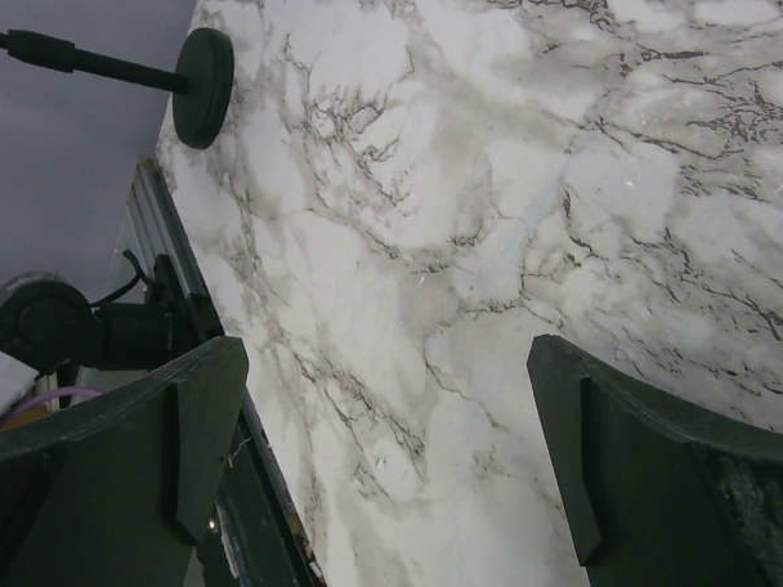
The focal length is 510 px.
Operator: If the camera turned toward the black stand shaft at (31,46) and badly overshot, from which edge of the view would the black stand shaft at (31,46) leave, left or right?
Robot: right
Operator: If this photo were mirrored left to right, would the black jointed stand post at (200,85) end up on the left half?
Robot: no
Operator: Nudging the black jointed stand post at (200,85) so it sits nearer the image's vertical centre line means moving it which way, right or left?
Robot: right
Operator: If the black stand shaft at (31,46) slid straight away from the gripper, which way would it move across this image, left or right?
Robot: left
